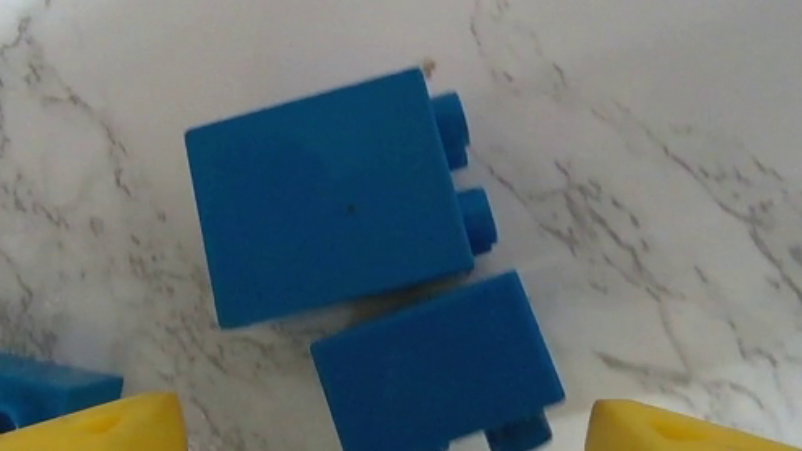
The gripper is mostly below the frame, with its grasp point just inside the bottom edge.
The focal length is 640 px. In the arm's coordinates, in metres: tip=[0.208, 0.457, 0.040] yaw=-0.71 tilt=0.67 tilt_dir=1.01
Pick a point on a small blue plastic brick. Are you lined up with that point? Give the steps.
Small blue plastic brick: pixel (457, 365)
Going straight down, the gripper lands at: (386, 430)
Error right in the image ≈ 0.011 m
Error up in the image ≈ 0.011 m
Image right, in the arm's axes = (cos(yaw), sin(yaw)) = (cos(-0.71), sin(-0.71)) = (0.758, -0.652)
Image up, in the arm's axes = (-sin(yaw), cos(yaw)) = (0.652, 0.758)
Move = error right * image right + error up * image up = 0.011 * (0.758, -0.652) + 0.011 * (0.652, 0.758) = (0.016, 0.001) m
Target = tip + move = (0.208, 0.457) + (0.016, 0.001) = (0.224, 0.458) m
Length of the move = sqrt(0.016^2 + 0.001^2) = 0.016 m
Lined up (within 0.02 m)? 0.016 < 0.02, so yes
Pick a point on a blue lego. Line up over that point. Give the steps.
Blue lego: pixel (330, 203)
Going straight down, the gripper lands at: (386, 430)
Error right in the image ≈ -0.007 m
Error up in the image ≈ 0.033 m
Image right, in the arm's axes = (cos(yaw), sin(yaw)) = (cos(-0.71), sin(-0.71)) = (0.758, -0.652)
Image up, in the arm's axes = (-sin(yaw), cos(yaw)) = (0.652, 0.758)
Move = error right * image right + error up * image up = -0.007 * (0.758, -0.652) + 0.033 * (0.652, 0.758) = (0.016, 0.030) m
Target = tip + move = (0.208, 0.457) + (0.016, 0.030) = (0.224, 0.487) m
Length of the move = sqrt(0.016^2 + 0.030^2) = 0.034 m
Lined up to begin with (within 0.02 m)? 0.034 >= 0.02, so no
